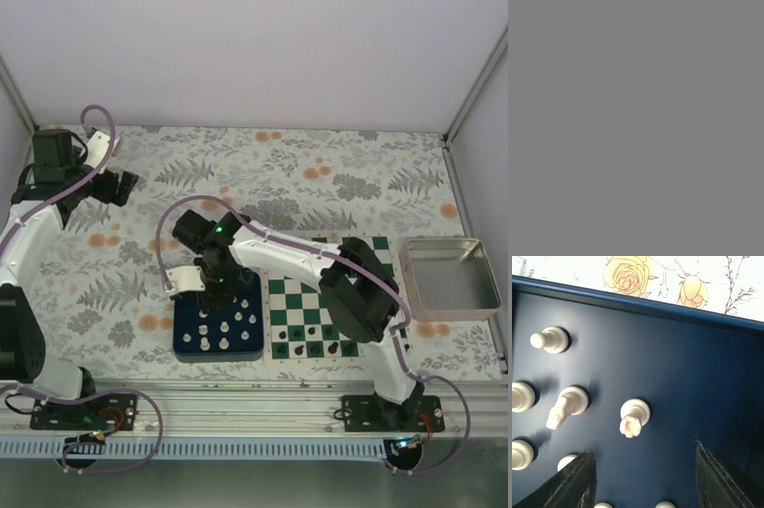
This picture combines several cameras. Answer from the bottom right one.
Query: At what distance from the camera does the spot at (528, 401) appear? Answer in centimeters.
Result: The camera's distance to the spot at (528, 401) comes out to 14.0 centimeters.
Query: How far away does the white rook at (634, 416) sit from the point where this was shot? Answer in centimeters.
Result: The z-distance from the camera to the white rook at (634, 416) is 12.2 centimeters.
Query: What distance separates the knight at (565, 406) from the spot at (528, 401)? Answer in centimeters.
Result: The actual distance between the knight at (565, 406) and the spot at (528, 401) is close to 3.4 centimeters.
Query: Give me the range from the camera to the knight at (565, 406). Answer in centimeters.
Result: The camera sees the knight at (565, 406) at a depth of 12.1 centimeters.
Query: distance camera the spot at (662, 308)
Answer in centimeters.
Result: From where the picture was taken, the spot at (662, 308) is about 7.8 centimeters away.
